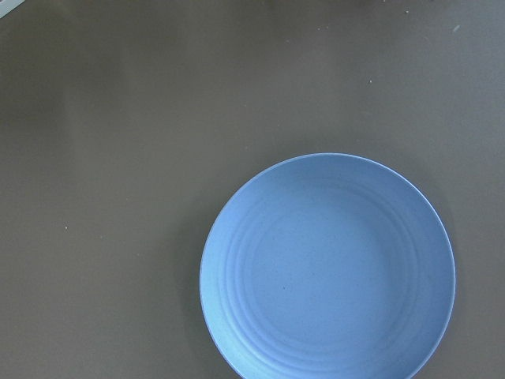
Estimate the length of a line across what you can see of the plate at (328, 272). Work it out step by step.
Actual size ≈ 23.0 cm
Opposite edges: (201, 266), (454, 266)
Size in the image = 454 − 201 = 253 px
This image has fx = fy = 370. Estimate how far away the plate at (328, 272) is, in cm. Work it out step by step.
Depth = focal length × actual size ÷ size in the image = 370 × 23.0 ÷ 253 = 33.6 cm
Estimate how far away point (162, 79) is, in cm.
34.7
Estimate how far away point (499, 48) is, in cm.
35.1
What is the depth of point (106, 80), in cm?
34.7
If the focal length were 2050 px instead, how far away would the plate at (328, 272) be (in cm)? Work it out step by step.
Depth = focal length × actual size ÷ size in the image = 2050 × 23.0 ÷ 253 = 186.4 cm
